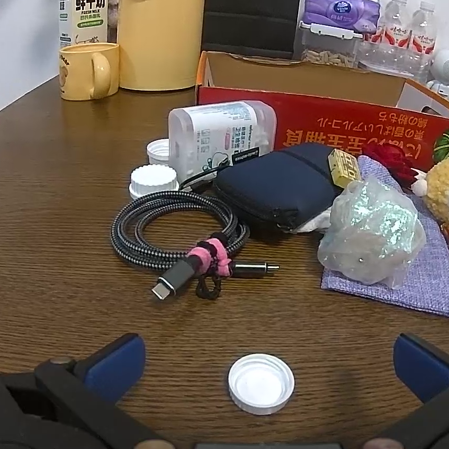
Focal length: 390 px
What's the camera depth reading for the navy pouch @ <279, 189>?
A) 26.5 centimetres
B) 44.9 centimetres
A
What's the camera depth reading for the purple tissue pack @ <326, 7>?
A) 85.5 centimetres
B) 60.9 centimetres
B
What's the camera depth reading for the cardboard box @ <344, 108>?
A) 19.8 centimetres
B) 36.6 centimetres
B
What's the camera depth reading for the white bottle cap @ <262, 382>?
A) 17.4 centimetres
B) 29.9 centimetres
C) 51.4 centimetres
A
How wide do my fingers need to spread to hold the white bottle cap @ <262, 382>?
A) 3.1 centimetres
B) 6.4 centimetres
A
